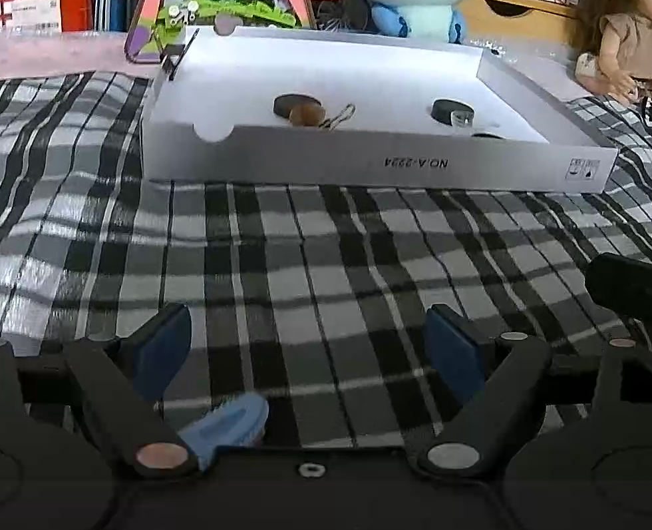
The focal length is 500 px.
- pixel (46, 252) z-depth (millimeters): 190
- point-to-point distance pixel (629, 48)–the shallow white box at (380, 168) (millimeters): 478
- distance between pixel (627, 218) and the doll at (636, 25) (millimeters): 385
- the shallow white box at (380, 168) camera depth (millimeters): 264
- range pixel (60, 102) to pixel (46, 252) (millimeters): 169
- depth diff the doll at (636, 25) - pixel (245, 100) (millimeters): 149
- estimated depth of pixel (137, 184) (millimeters): 241
- depth offset pixel (627, 218) relative to pixel (406, 261) (millimeters): 60
